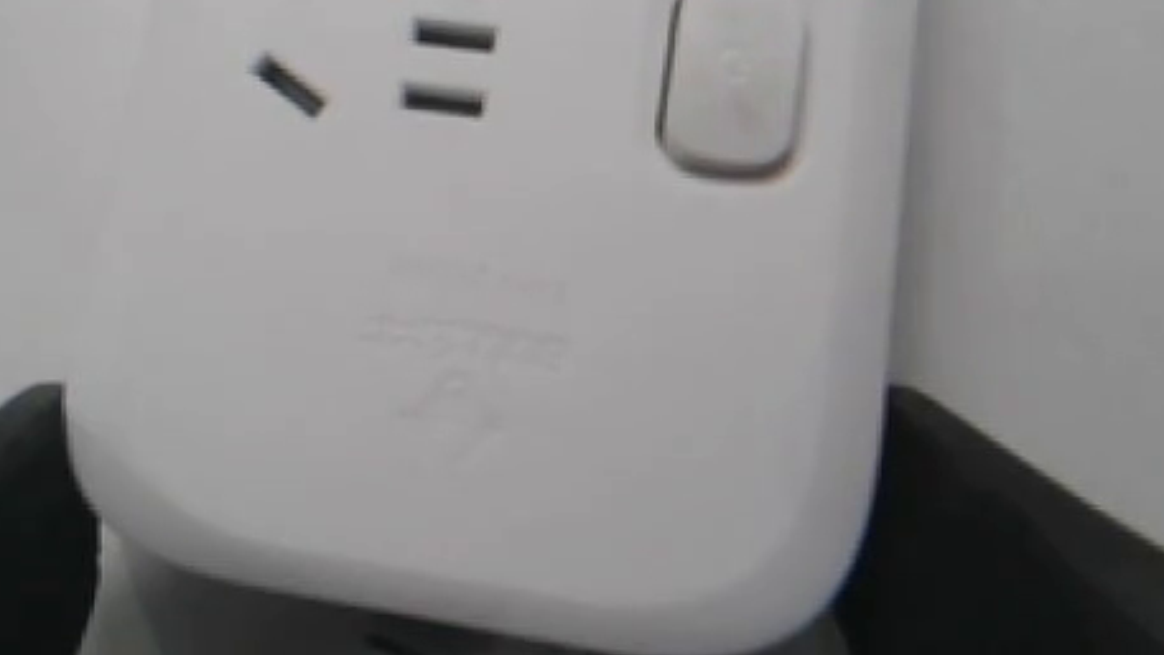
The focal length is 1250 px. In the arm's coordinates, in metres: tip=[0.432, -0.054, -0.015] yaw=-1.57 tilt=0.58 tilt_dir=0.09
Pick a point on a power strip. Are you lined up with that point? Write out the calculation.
Power strip: at (487, 327)
Going straight down, the gripper lands at: (481, 530)
Error right in the image ≈ 0.001 m
Error up in the image ≈ 0.016 m
Image right, in the arm's axes = (cos(yaw), sin(yaw)) = (cos(-1.57), sin(-1.57)) = (0.001, -1.000)
Image up, in the arm's axes = (-sin(yaw), cos(yaw)) = (1.000, 0.001)
Move = error right · image right + error up · image up = 0.001 · (0.001, -1.000) + 0.016 · (1.000, 0.001) = (0.016, -0.001) m
Target = tip + move = (0.432, -0.054) + (0.016, -0.001) = (0.448, -0.055) m
Distance to move = √(0.016² + (-0.001)²) = 0.016 m
Lined up (within 0.02 m)? 0.016 < 0.02, so yes
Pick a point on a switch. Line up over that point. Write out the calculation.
Switch: at (732, 100)
Going straight down, the gripper lands at: (481, 530)
Error right in the image ≈ 0.022 m
Error up in the image ≈ 0.035 m
Image right, in the arm's axes = (cos(yaw), sin(yaw)) = (cos(-1.57), sin(-1.57)) = (0.001, -1.000)
Image up, in the arm's axes = (-sin(yaw), cos(yaw)) = (1.000, 0.001)
Move = error right · image right + error up · image up = 0.022 · (0.001, -1.000) + 0.035 · (1.000, 0.001) = (0.035, -0.022) m
Target = tip + move = (0.432, -0.054) + (0.035, -0.022) = (0.467, -0.076) m
Distance to move = √(0.035² + (-0.022)²) = 0.041 m
Lined up already (within 0.02 m)? 0.041 ≥ 0.02, so no
